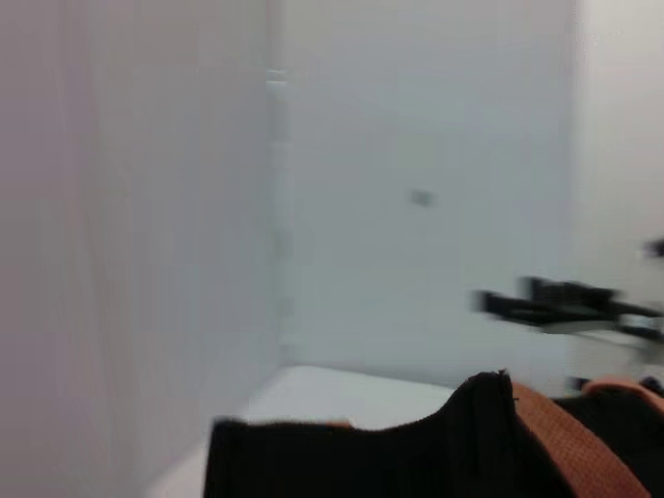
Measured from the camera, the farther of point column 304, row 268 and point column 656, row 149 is point column 656, row 149.
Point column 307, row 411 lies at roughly 83.3 centimetres from the camera.
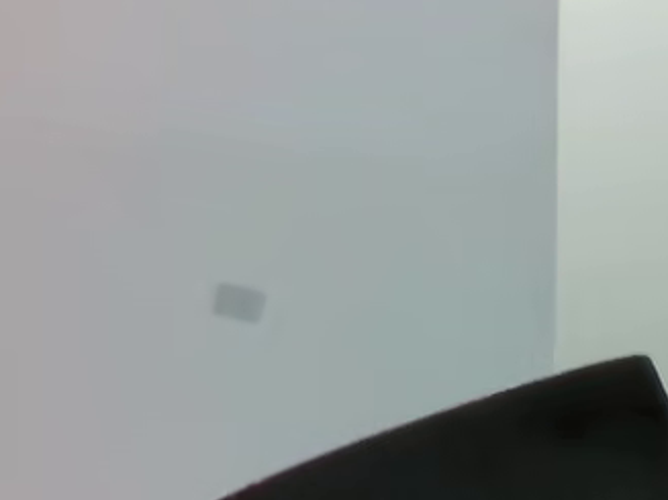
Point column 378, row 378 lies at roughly 78.0 centimetres from the camera.
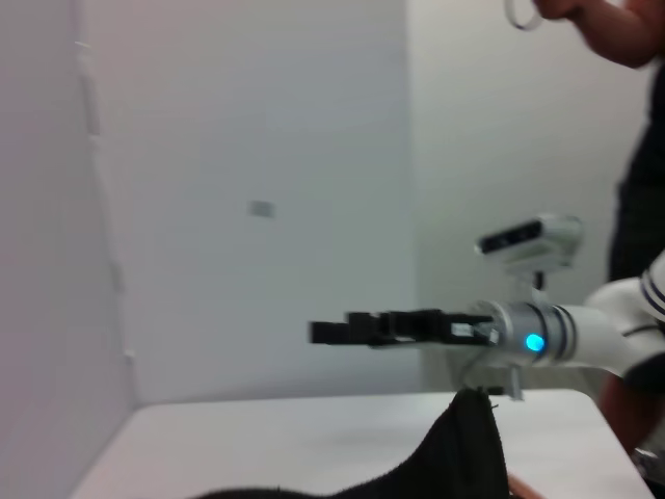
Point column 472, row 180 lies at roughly 201.5 centimetres from the camera.
